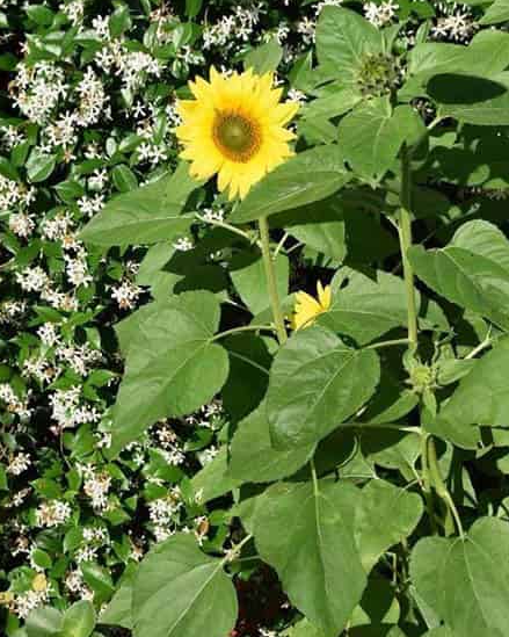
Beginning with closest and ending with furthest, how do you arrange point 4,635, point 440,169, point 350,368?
point 350,368 → point 440,169 → point 4,635

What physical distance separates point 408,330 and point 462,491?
370 mm

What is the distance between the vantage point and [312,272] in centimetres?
321

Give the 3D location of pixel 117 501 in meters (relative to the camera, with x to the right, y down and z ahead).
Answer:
(-0.36, 0.48, 3.12)

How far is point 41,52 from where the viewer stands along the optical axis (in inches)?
109

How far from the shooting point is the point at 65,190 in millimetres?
2846

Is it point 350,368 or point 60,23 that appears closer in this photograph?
point 350,368

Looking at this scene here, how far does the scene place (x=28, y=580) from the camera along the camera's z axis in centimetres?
318

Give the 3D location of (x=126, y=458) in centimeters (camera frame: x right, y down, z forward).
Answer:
(-34, 37, 312)

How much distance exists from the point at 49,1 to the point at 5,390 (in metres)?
0.96

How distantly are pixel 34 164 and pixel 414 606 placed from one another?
1.40 m

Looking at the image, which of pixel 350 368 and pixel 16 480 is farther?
pixel 16 480

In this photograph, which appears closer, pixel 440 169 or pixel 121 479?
pixel 440 169

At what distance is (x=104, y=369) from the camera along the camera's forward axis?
119 inches

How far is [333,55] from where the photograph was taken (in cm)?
183

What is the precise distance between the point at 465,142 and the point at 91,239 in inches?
27.0

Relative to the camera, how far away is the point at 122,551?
313cm

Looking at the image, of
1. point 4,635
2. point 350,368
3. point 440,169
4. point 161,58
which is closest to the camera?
point 350,368

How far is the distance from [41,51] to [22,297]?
0.62 meters

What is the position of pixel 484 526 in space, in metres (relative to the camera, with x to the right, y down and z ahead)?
(0.35, 0.32, 1.82)

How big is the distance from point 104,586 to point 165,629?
1328mm

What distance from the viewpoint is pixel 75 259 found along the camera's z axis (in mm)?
2906

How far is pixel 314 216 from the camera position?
1.85 meters
